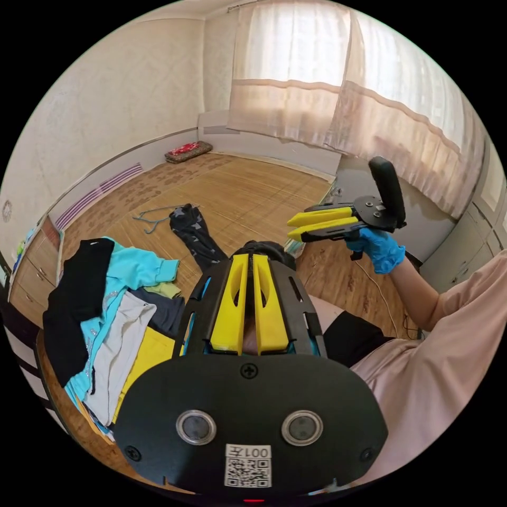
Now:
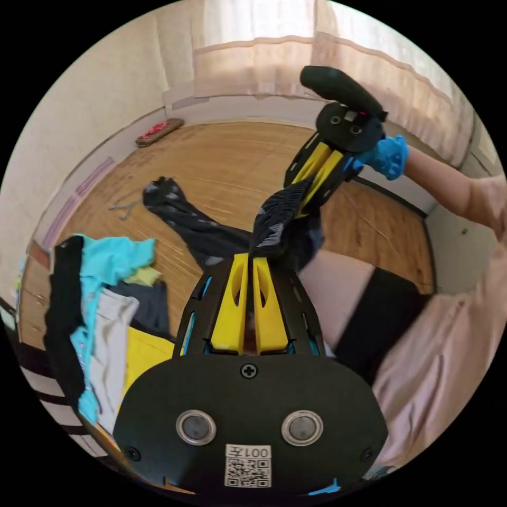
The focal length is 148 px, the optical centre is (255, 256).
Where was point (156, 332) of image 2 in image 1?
[170, 335]
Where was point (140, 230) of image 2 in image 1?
[164, 248]
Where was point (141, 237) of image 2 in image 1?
[166, 255]
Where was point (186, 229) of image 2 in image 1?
[205, 259]
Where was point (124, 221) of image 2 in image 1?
[149, 235]
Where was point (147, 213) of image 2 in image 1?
[172, 235]
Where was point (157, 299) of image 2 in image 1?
[175, 310]
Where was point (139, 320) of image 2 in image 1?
[156, 323]
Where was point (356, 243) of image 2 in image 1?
[347, 287]
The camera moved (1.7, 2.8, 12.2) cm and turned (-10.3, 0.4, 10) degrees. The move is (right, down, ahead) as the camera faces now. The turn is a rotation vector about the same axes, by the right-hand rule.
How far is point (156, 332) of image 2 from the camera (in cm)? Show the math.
Same point in image 1: (170, 335)
Lens distortion: too large to triangulate
Depth ≈ 27.0 cm
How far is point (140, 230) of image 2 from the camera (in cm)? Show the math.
Same point in image 1: (164, 248)
Lens distortion: too large to triangulate
Depth ≈ 44.8 cm
